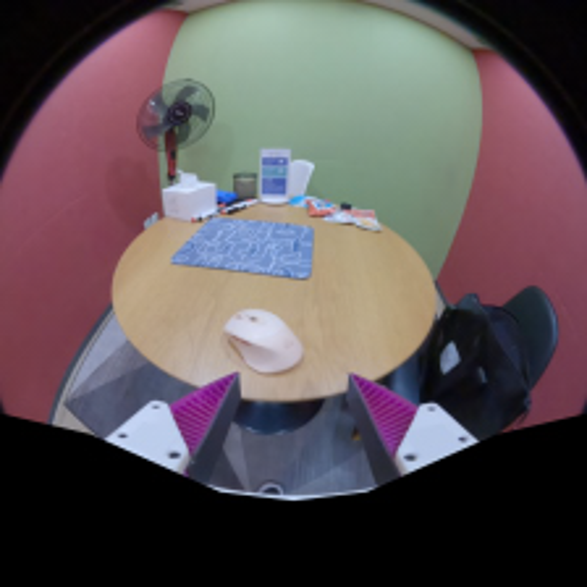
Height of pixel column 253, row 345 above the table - 1.4 inches
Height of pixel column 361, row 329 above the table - 0.0 inches
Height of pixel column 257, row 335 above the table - 1.7 inches
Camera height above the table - 10.0 inches
